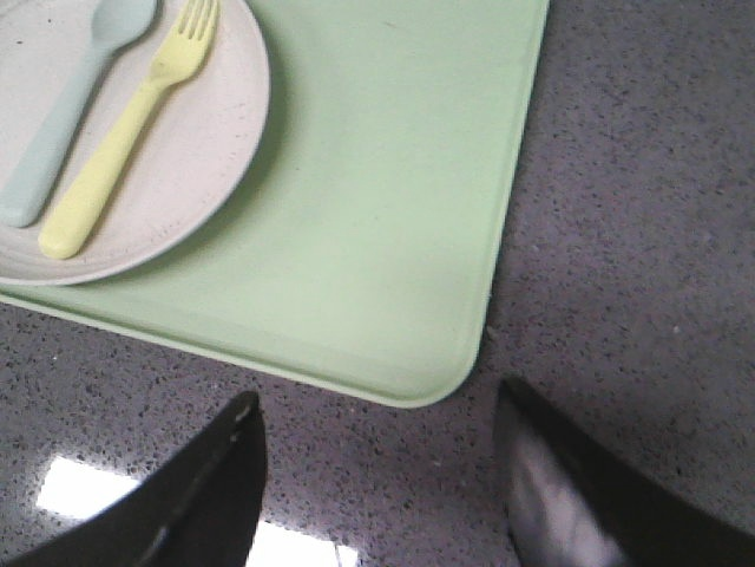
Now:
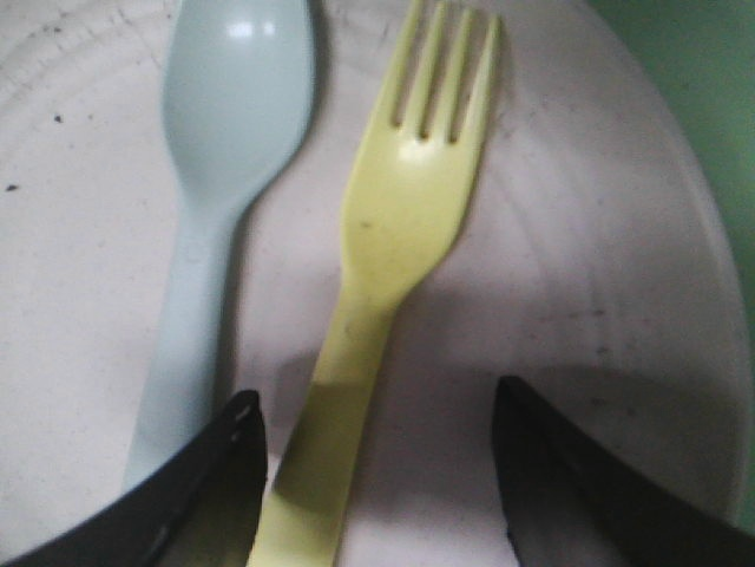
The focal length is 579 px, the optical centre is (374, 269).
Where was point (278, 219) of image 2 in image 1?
[128, 59]
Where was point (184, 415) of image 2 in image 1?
[64, 123]
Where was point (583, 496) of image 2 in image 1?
on the gripper
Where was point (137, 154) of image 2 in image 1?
[78, 35]
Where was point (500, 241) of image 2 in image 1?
[213, 80]
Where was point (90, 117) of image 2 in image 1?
[63, 20]
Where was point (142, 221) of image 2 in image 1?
[71, 59]
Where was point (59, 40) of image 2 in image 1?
out of view
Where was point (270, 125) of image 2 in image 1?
[134, 25]
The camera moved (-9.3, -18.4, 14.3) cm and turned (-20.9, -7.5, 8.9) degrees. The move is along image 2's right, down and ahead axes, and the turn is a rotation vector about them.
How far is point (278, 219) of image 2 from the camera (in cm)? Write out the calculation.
Match in image 1: (128, 59)
Lens distortion: small
Without the rotation = (128, 59) rotated by (20.9, 7.5, -8.9) degrees = (120, -162)
Parallax in y = -162 − 219 = -381 px
Pixels from centre = -162 − 269 = -431 px
Depth = (focal length × move down − pixels from centre × move ahead) / parallax = (579 × (-18.4) − (-431) × 14.3) / (-381) = (-10653.6 − (-6163.3)) / (-381) = -4490.3 / (-381) = 11.8 cm
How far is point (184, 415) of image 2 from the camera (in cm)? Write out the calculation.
Match in image 1: (64, 123)
Lens distortion: small
Without the rotation = (64, 123) rotated by (20.9, 7.5, -8.9) degrees = (79, -63)
Parallax in y = -63 − 415 = -478 px
Pixels from centre = -63 − 269 = -332 px
Depth = (focal length × move down − pixels from centre × move ahead) / parallax = (579 × (-18.4) − (-332) × 14.3) / (-478) = (-10653.6 − (-4747.6)) / (-478) = -5906 / (-478) = 12.4 cm
